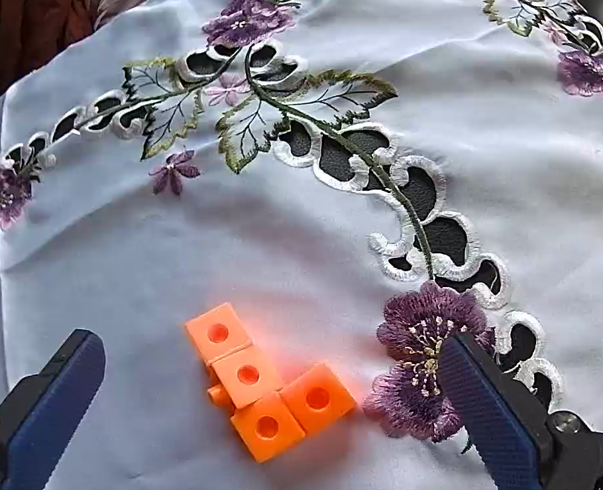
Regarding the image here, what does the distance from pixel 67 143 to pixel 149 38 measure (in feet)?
0.325

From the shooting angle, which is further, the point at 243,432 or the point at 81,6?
the point at 81,6

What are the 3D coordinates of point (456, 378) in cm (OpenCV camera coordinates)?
(4.3, 3.7, 10.3)

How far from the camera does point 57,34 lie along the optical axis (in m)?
0.404

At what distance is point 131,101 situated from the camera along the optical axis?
0.768 ft

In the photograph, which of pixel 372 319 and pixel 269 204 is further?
pixel 269 204

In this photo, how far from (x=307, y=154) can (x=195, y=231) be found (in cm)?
6.5

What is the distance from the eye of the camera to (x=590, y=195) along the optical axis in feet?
0.508

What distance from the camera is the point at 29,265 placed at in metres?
0.200

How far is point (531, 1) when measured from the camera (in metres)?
0.208

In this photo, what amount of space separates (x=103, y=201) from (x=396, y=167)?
156 millimetres

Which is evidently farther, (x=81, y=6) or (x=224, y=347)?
(x=81, y=6)

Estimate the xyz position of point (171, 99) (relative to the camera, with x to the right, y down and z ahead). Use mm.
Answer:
(-77, -87, 226)

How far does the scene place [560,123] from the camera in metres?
0.171

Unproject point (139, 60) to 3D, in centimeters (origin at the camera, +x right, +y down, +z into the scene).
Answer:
(-11.3, -12.9, 25.0)

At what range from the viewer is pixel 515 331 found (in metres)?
0.143

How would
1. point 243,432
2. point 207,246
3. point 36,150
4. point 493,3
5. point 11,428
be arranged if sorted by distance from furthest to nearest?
point 36,150 → point 493,3 → point 207,246 → point 243,432 → point 11,428

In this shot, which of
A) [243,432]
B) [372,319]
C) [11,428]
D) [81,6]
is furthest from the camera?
[81,6]

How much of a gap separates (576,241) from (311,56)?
0.561 ft

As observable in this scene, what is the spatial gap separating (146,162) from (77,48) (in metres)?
0.176

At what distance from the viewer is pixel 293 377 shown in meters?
0.155

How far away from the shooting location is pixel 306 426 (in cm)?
12.9

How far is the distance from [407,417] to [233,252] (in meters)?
0.102
